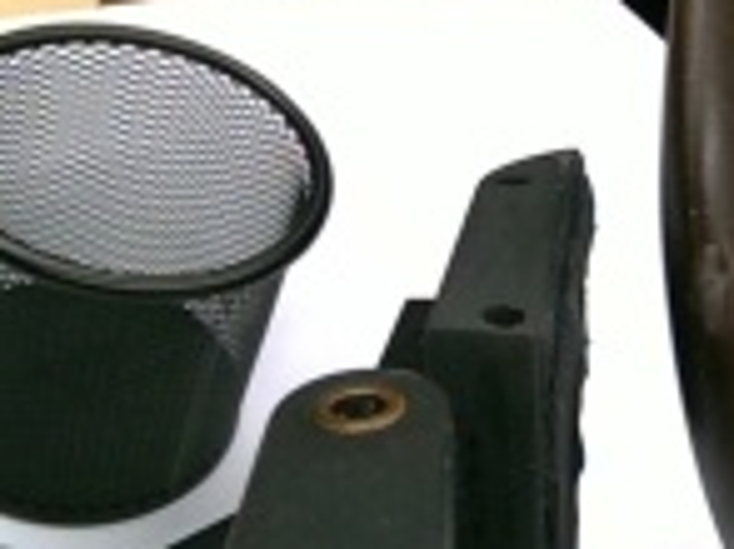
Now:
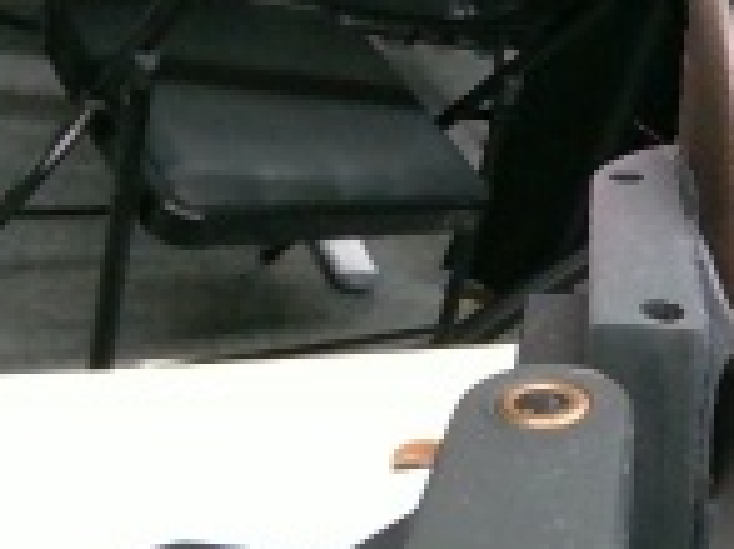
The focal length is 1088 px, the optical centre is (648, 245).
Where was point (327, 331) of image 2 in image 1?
hidden
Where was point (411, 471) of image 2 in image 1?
[116, 10]
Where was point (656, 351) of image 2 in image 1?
on the gripper
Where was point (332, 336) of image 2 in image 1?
hidden
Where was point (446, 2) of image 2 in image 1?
out of view
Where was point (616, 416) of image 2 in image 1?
on the gripper
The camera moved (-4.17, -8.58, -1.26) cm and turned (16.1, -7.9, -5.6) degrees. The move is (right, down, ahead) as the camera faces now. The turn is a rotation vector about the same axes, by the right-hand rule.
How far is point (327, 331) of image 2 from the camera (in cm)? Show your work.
In image 1: hidden, so can't triangulate
Depth by eye ≈ 155.2 cm
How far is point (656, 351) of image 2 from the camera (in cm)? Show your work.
In image 1: it moves with the camera, so can't triangulate
Depth by eye ≈ 8.3 cm
